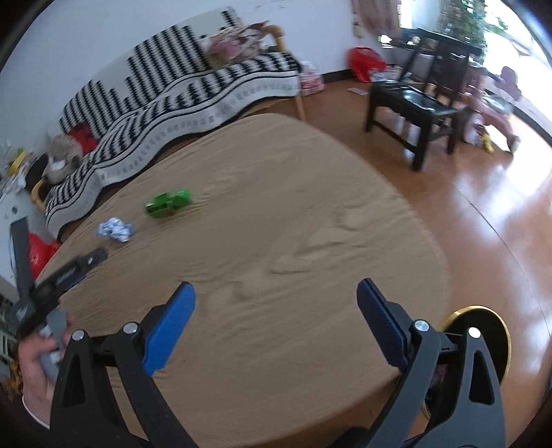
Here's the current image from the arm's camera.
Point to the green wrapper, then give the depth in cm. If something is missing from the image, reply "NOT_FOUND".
(169, 203), 27.9cm
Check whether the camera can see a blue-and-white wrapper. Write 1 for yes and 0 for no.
1
